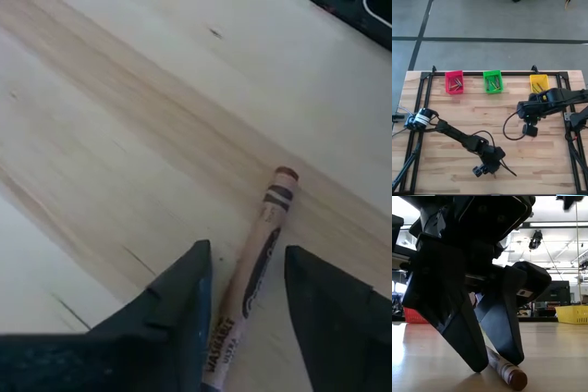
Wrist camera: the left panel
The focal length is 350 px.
Operator: What vertical correction in the tool frame aligns the tool tip with the reddish-brown crayon located at (261,249)? No need to be exact. Write numbers in words.
Robot: Up one centimetre.
